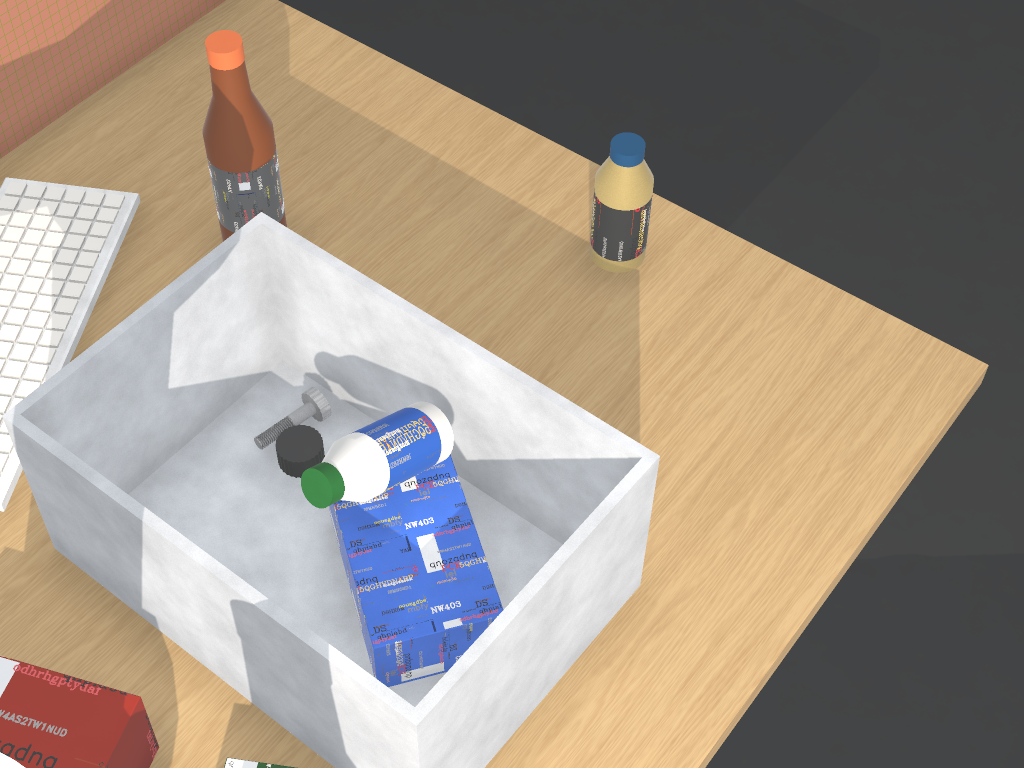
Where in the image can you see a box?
[416,575]

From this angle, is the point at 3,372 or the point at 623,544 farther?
the point at 3,372

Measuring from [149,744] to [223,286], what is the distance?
352mm

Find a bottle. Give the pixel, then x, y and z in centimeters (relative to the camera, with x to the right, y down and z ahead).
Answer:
(621, 206), at (9.5, -15.5, 133.5)

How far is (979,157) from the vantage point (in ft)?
8.53

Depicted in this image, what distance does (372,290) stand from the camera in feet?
3.78

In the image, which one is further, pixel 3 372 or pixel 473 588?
pixel 3 372

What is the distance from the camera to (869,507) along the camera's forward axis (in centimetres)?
124.0

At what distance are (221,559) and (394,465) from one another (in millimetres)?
189

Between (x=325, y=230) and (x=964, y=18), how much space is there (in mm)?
1817

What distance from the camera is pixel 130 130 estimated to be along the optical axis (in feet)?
4.96

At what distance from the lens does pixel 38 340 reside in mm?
1319

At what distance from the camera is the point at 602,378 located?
1.32 m

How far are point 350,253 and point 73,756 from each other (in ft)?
1.84

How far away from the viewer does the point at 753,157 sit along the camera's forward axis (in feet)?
8.50

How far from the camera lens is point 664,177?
255.7 cm

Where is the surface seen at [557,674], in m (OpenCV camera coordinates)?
(0.033, 0.214, 1.126)

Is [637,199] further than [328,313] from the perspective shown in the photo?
Yes

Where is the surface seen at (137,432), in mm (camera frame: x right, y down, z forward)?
(-294, 38, 1200)
